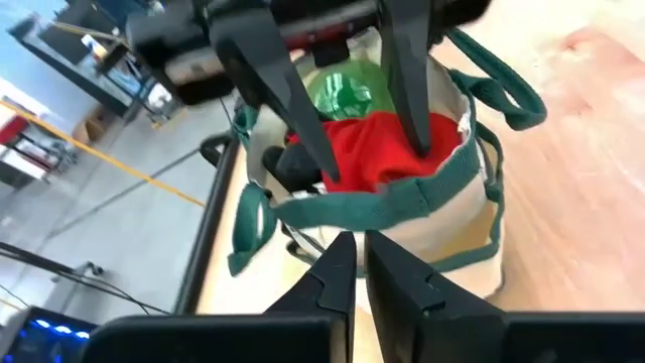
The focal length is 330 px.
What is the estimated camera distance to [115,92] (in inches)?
184.76

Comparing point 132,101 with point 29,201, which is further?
point 29,201

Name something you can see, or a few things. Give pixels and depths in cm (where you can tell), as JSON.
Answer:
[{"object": "green spray bottle", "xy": [341, 96]}, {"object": "red glove", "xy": [378, 151], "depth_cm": 14.9}]

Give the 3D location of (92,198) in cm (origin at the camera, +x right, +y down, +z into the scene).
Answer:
(-287.3, 16.3, 398.8)

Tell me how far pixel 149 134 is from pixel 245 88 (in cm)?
475.4

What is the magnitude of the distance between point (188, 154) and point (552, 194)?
324.5cm

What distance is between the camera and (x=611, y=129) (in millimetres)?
242

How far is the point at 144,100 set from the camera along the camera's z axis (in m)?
4.299

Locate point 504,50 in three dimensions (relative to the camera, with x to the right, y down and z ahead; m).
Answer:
(0.196, -0.146, 0.354)

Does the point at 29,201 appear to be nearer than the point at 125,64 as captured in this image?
No

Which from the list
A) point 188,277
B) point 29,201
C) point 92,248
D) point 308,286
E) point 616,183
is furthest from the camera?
point 29,201

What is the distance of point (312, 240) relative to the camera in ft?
0.582

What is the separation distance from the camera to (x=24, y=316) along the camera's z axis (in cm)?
178.2

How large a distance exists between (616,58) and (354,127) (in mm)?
263

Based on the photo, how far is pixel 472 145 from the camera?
12.6 cm

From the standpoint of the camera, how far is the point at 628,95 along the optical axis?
0.250 metres

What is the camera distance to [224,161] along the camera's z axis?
546 mm

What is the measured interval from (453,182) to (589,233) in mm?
153
